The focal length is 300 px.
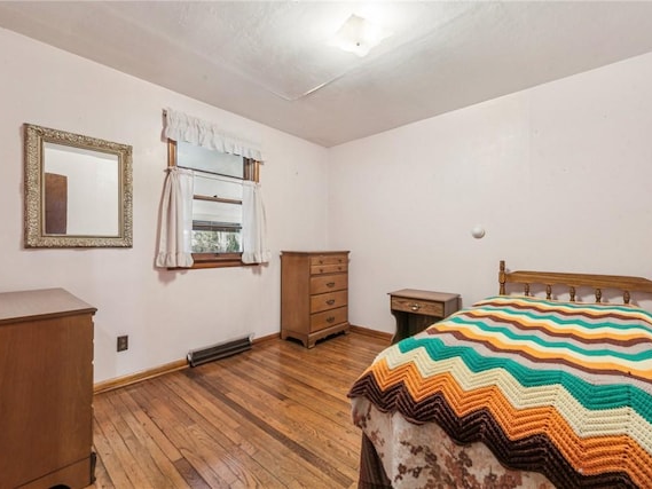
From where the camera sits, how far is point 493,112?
8.93ft

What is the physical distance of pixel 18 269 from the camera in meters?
1.77

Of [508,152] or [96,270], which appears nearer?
[96,270]

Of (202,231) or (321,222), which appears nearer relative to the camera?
(202,231)

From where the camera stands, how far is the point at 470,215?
9.34 feet

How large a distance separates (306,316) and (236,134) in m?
2.00

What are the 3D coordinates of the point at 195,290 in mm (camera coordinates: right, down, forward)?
(-1190, 415, 2639)

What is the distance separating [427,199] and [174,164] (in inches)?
96.2

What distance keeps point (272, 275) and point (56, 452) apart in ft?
7.31

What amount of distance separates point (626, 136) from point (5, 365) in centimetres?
377

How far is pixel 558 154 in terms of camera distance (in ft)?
7.89

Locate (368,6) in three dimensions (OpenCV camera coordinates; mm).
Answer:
(225, -1289, 1608)

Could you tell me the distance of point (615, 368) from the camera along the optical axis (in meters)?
1.01

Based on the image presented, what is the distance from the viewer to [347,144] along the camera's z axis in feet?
12.6

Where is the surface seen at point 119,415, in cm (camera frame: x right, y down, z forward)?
(-130, 107, 182)

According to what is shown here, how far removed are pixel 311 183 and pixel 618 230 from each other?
9.48 ft

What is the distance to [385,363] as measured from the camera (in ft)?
3.75

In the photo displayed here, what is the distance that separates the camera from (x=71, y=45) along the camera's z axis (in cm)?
189

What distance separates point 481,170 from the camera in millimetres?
2785

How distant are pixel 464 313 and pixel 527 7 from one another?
1740 mm

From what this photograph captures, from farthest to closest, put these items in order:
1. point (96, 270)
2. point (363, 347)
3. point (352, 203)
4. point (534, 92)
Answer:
point (352, 203)
point (363, 347)
point (534, 92)
point (96, 270)

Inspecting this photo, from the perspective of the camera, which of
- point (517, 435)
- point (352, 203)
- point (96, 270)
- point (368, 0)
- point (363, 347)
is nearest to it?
point (517, 435)

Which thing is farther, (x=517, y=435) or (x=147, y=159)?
(x=147, y=159)
